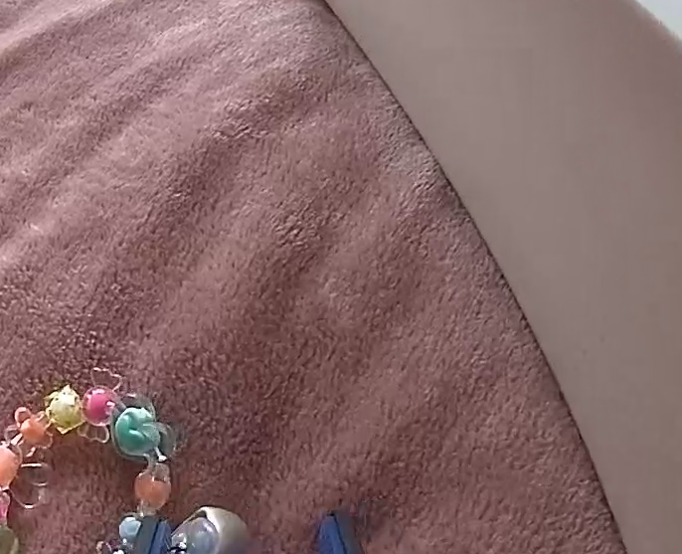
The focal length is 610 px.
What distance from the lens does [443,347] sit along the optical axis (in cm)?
14.0

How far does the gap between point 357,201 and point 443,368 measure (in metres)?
0.053

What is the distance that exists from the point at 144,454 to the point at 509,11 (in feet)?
0.369

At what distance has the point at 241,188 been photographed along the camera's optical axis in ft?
0.539

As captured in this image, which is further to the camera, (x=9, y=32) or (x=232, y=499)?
(x=9, y=32)

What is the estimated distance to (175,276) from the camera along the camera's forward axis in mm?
149

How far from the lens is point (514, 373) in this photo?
0.452 ft

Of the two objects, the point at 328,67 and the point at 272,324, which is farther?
the point at 328,67

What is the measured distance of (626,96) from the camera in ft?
0.251

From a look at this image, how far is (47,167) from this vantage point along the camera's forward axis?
171 mm

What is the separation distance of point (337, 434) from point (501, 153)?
0.233 feet

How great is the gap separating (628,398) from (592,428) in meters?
0.022

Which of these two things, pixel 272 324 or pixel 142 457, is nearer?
pixel 142 457

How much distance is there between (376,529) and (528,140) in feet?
0.272

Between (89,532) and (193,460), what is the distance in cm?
2.7

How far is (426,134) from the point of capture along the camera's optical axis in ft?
0.583

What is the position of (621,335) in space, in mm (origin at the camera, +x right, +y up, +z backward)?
(50, -9, -100)

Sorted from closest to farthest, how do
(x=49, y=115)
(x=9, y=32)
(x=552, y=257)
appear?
(x=552, y=257), (x=49, y=115), (x=9, y=32)

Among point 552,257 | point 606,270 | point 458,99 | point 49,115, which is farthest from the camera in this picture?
point 49,115

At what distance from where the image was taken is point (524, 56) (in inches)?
4.03

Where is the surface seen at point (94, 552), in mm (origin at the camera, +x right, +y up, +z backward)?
(-50, -56, -109)

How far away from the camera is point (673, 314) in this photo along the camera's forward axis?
82 mm

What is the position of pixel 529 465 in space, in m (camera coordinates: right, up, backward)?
(0.042, -0.039, -0.125)
